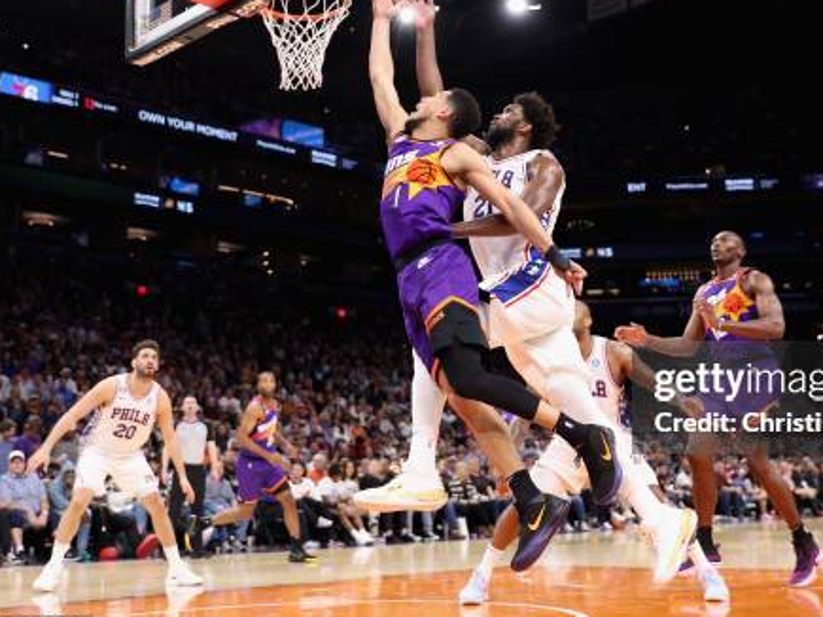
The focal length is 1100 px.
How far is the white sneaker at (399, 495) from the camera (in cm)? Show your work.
Opposite edges: (351, 499), (447, 497)
Real size across the view ≈ 40.5 cm
Size in pixels = √((447 - 351)² + (499 - 497)²) = 96 px
Distance = focal length × real size / size in pixels = 1100 × 40.5 / 96 = 464.1 cm
